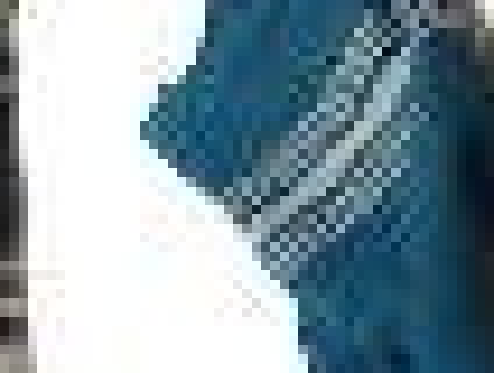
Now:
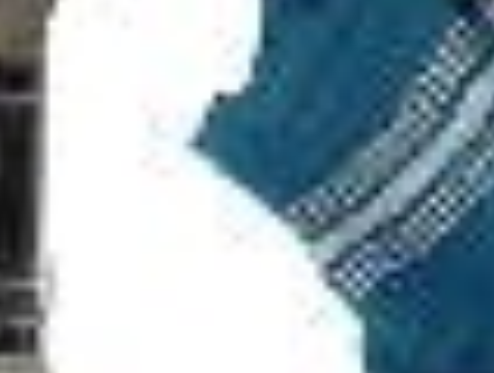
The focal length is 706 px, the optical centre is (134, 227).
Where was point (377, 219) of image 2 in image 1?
[302, 202]
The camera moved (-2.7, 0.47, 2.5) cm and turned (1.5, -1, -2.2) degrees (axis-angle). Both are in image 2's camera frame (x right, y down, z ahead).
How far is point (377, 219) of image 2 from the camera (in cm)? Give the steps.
Match in image 1: (302, 202)
Lens distortion: too large to triangulate
Depth by eye ≈ 37.5 cm
